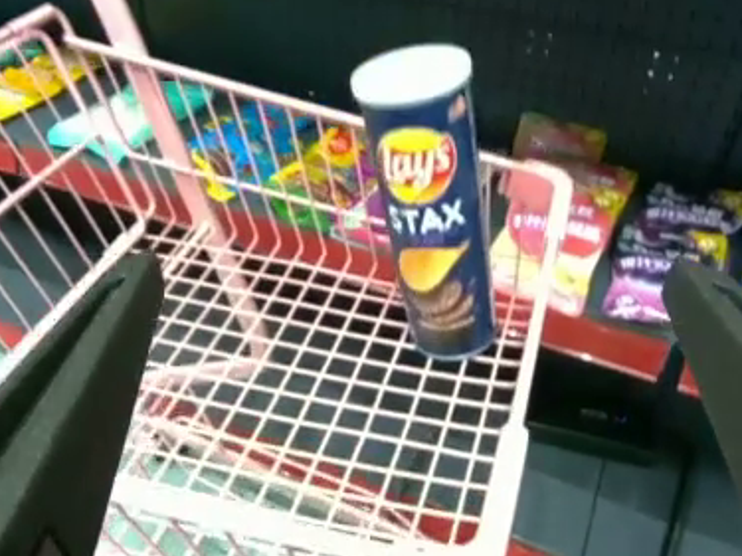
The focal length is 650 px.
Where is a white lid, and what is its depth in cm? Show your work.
Position in the image: (416, 74)
Opposite edges: (353, 89), (470, 60)
Size in pixels = sqrt((470 - 353)**2 + (89 - 60)**2) = 121 px
Real size ~ 6.9 cm
Distance = focal length * real size / size in pixels = 650 * 6.9 / 121 = 37.1 cm
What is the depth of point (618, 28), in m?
0.726
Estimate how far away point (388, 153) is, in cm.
36.7
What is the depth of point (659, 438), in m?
0.953
